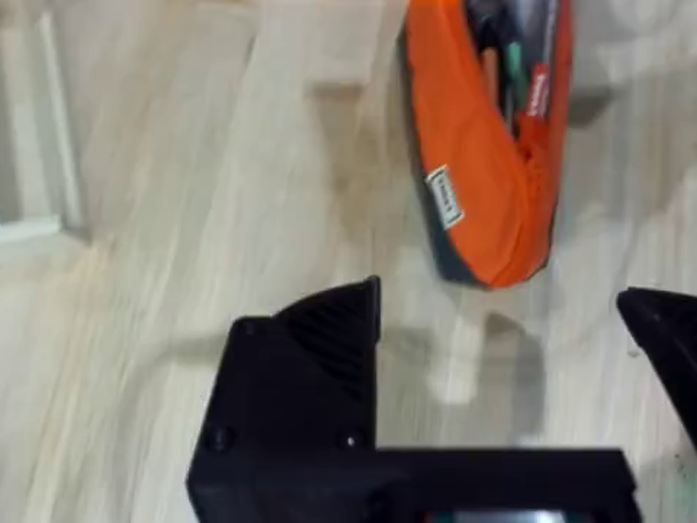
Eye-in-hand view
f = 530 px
The point at 382,484 vs the point at 443,115, which is nearer the lens?
=> The point at 382,484 is closest.
I'm checking: the point at 598,196 further than 20 centimetres from the camera?
=> yep
In this photo, does the point at 684,188 lie less than 80 centimetres from the point the shot was taken from?
=> yep
Measure the straight-line distance from the point at 279,118 to the point at 443,115. Round it.
=> 13 centimetres
distance camera the point at 587,131
Round it.
=> Looks like 40 centimetres.
What distance separates the point at 150,452 from the point at 598,196? Round it.
=> Looks like 36 centimetres.
